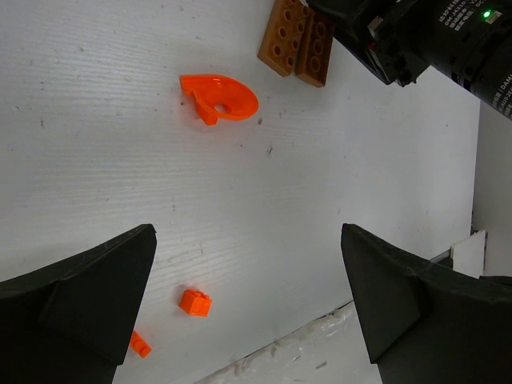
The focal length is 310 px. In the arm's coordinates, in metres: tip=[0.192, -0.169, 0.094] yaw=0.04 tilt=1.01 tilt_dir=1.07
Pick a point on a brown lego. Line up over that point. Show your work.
Brown lego: at (289, 16)
Spot straight below the gripper: (169, 212)
Gap right in the picture ≈ 0.102 m
Gap up in the picture ≈ 0.156 m
Picture right, in the arm's axes = (cos(yaw), sin(yaw)) = (cos(0.04), sin(0.04)) = (0.999, 0.040)
Picture up, in the arm's axes = (-sin(yaw), cos(yaw)) = (-0.040, 0.999)
Move = gap right · picture right + gap up · picture up = 0.102 · (0.999, 0.040) + 0.156 · (-0.040, 0.999) = (0.096, 0.160) m
New position = tip + move = (0.192, -0.169) + (0.096, 0.160) = (0.288, -0.009) m
Length of the move = √(0.096² + 0.160²) = 0.187 m
Already lined up (within 0.02 m)? 0.187 ≥ 0.02, so no
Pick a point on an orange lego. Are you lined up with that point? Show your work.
Orange lego: at (196, 303)
Spot straight below the gripper: (169, 212)
Gap right in the picture ≈ 0.013 m
Gap up in the picture ≈ -0.067 m
Picture right, in the arm's axes = (cos(yaw), sin(yaw)) = (cos(0.04), sin(0.04)) = (0.999, 0.040)
Picture up, in the arm's axes = (-sin(yaw), cos(yaw)) = (-0.040, 0.999)
Move = gap right · picture right + gap up · picture up = 0.013 · (0.999, 0.040) + (-0.067) · (-0.040, 0.999) = (0.016, -0.066) m
New position = tip + move = (0.192, -0.169) + (0.016, -0.066) = (0.208, -0.235) m
Length of the move = √(0.016² + (-0.066)²) = 0.068 m
Lined up (within 0.02 m)? 0.068 ≥ 0.02, so no
